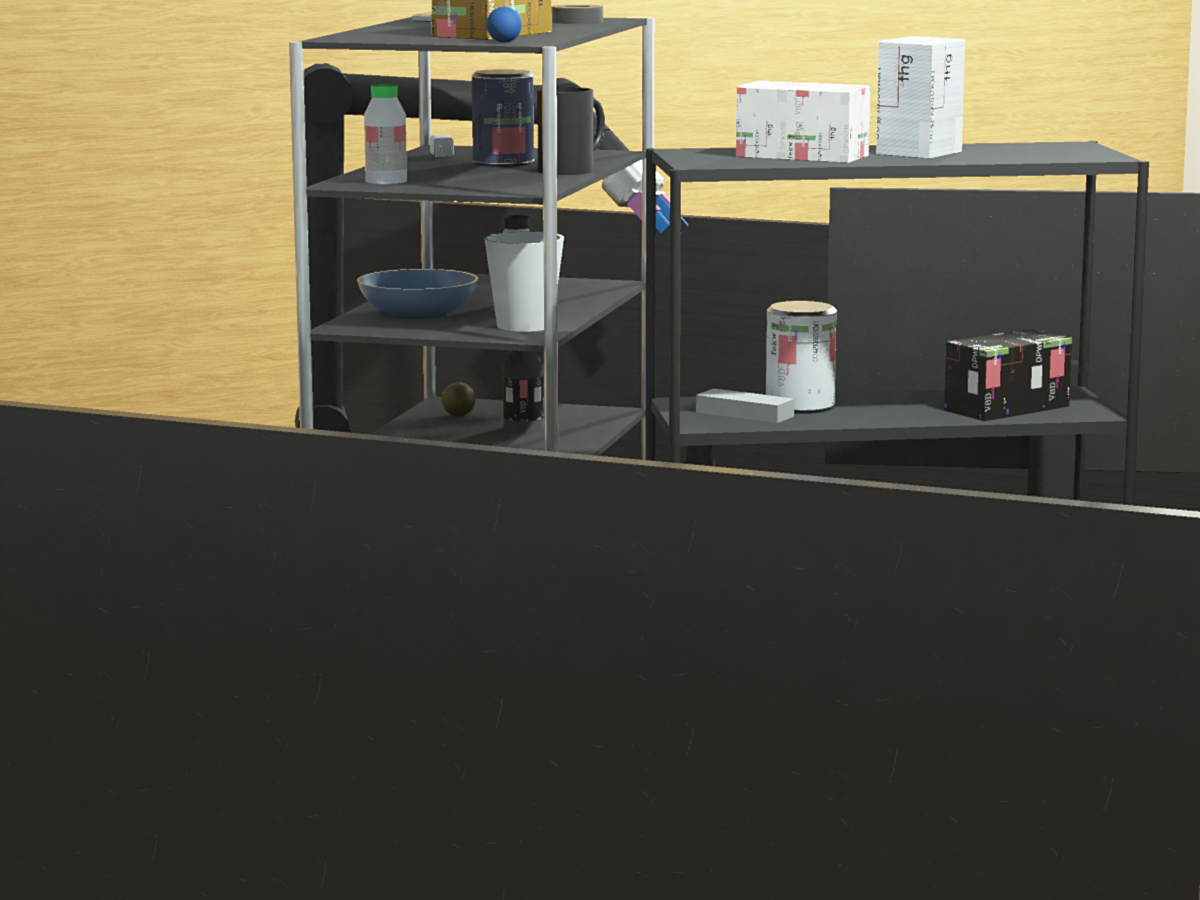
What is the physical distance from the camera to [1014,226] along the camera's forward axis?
10.301 feet

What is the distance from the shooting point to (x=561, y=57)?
593.8 cm

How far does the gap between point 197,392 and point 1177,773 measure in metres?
3.559

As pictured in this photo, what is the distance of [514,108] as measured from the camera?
317.4 cm

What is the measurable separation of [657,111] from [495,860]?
3491mm

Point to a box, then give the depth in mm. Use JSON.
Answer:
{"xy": [802, 121], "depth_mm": 2762}

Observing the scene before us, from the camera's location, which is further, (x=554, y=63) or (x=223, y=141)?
(x=223, y=141)

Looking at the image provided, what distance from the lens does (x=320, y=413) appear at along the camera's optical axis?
11.498ft

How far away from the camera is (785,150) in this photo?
2.777 metres

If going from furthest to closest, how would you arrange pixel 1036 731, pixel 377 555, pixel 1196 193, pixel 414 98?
pixel 414 98 → pixel 1196 193 → pixel 377 555 → pixel 1036 731

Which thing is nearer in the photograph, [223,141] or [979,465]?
[979,465]

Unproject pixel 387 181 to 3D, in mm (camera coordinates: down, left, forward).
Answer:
(-306, 242, 3047)

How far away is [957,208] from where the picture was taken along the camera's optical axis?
10.311ft

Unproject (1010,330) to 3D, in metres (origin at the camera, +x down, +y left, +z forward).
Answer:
(-0.141, -0.486, 3.168)

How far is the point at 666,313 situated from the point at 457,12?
3.039 ft

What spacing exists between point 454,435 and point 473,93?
41.5 cm

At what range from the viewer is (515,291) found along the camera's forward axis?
303.4cm

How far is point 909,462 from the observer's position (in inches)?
126.76
